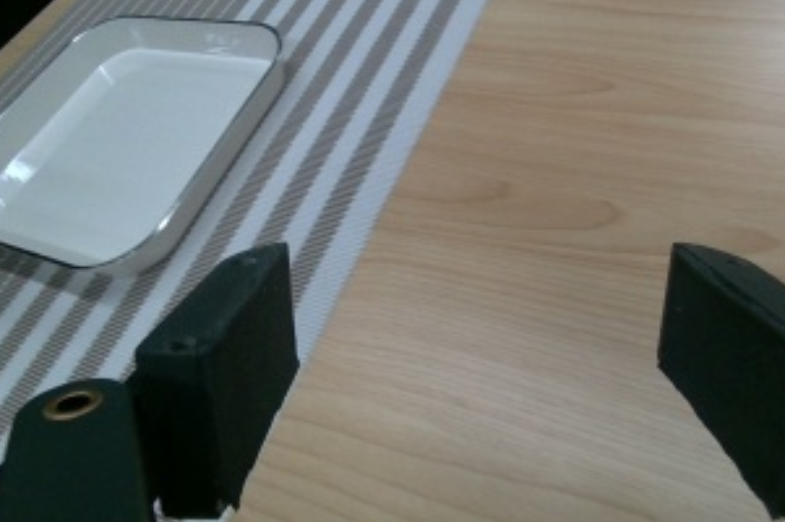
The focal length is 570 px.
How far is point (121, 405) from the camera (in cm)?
6.4
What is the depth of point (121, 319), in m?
0.229
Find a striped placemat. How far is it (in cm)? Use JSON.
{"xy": [3, 324], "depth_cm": 24.3}
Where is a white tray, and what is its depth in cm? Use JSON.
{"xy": [82, 181], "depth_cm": 28.3}
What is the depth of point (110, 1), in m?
0.384
